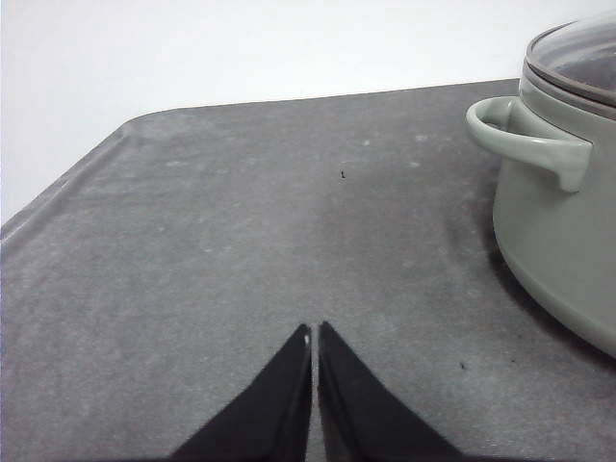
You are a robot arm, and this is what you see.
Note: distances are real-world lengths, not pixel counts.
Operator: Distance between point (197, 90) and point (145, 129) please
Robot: 0.107 m
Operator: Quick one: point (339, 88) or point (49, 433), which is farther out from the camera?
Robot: point (339, 88)
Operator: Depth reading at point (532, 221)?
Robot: 0.238 m
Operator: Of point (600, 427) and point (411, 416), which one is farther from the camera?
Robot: point (600, 427)
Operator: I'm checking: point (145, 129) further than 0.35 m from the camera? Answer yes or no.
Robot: yes
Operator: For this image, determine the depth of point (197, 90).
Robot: 0.722 m
